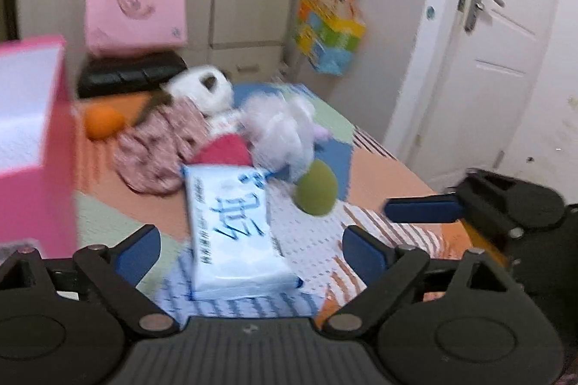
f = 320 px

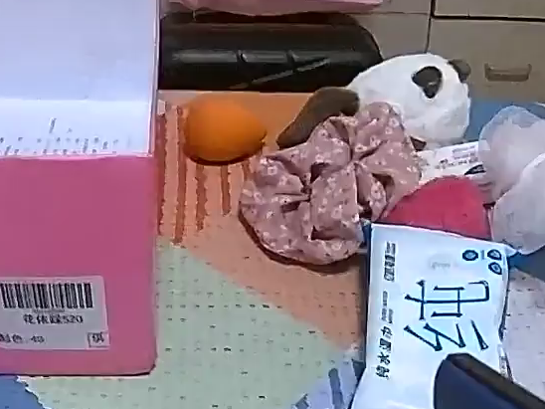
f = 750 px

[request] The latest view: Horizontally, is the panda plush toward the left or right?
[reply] Right
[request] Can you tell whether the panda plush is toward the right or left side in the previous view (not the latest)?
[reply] Left
